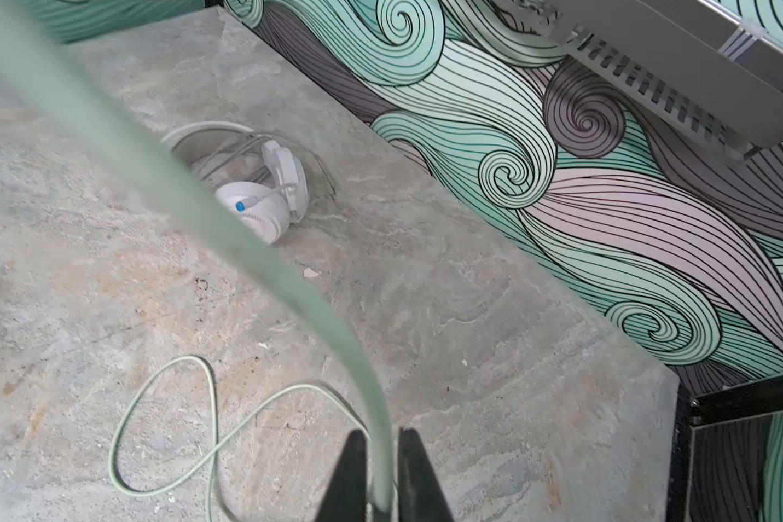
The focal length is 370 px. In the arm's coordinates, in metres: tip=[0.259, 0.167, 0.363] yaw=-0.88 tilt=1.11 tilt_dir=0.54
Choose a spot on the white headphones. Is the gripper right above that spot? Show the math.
White headphones: pixel (265, 208)
Going straight down, the gripper lands at: (270, 503)
Offset right in the image ≈ -0.058 m
Offset up in the image ≈ 0.281 m
Image right, in the arm's axes = (cos(yaw), sin(yaw)) = (cos(-0.88), sin(-0.88)) = (0.637, -0.771)
Image up, in the arm's axes = (-sin(yaw), cos(yaw)) = (0.771, 0.637)
Move = offset right * image right + offset up * image up = -0.058 * (0.637, -0.771) + 0.281 * (0.771, 0.637) = (0.180, 0.224) m
New position = tip + move = (0.259, 0.167) + (0.180, 0.224) = (0.439, 0.391) m
Length of the move = sqrt(0.180^2 + 0.224^2) = 0.287 m
Lined up (within 0.02 m)? 0.287 >= 0.02, so no
